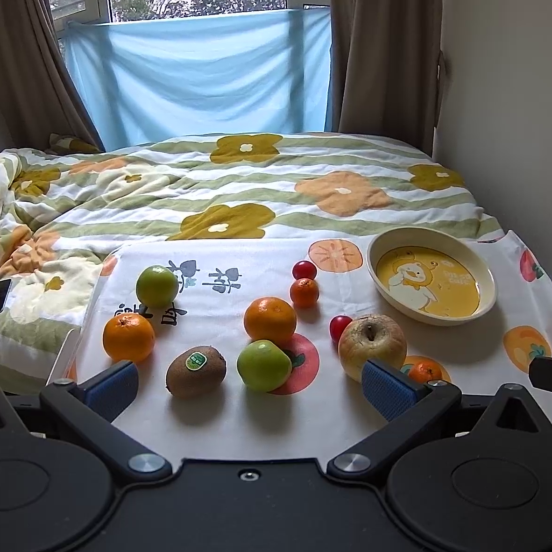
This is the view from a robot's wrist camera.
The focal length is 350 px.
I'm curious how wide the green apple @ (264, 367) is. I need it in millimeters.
Best guess: 51 millimeters.

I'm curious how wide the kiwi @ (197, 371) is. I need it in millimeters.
Best guess: 64 millimeters.

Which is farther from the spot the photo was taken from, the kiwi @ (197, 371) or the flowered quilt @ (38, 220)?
The flowered quilt is deeper.

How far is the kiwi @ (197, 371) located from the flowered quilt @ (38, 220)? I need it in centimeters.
It comes to 98 centimeters.

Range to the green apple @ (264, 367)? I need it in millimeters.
The camera is 326 millimeters from the green apple @ (264, 367).

